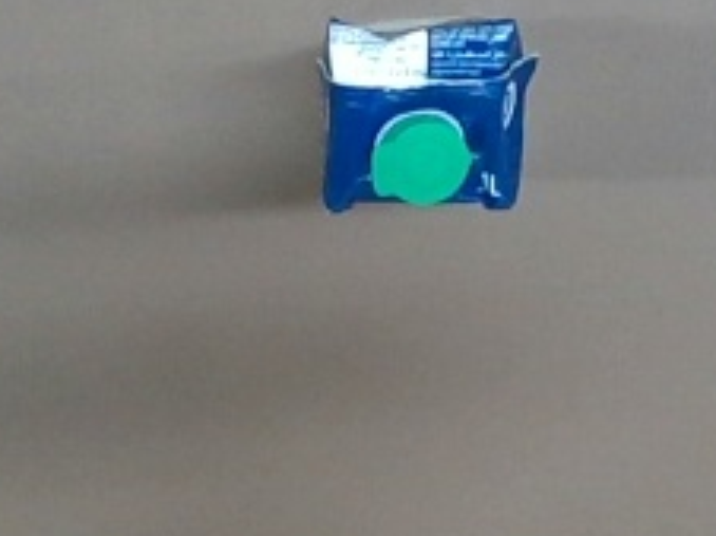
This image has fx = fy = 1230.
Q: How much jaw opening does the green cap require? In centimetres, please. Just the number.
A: 3.4
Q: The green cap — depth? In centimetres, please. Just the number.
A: 42.3
